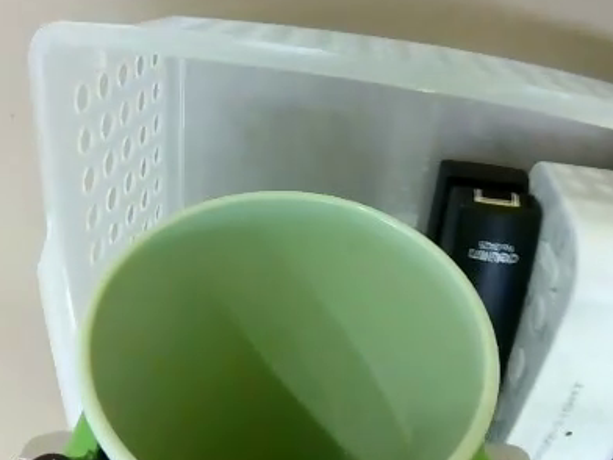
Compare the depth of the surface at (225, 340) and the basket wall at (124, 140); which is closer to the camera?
Closer: the surface at (225, 340)

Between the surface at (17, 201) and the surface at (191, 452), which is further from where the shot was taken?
The surface at (17, 201) is further away.

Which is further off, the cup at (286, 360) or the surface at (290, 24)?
I think the surface at (290, 24).

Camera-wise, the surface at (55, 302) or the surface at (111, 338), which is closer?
Should be the surface at (111, 338).

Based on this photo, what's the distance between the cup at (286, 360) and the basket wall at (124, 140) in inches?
Best guess: 3.2 in.

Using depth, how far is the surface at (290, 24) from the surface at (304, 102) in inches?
About 1.1 in, straight-line.

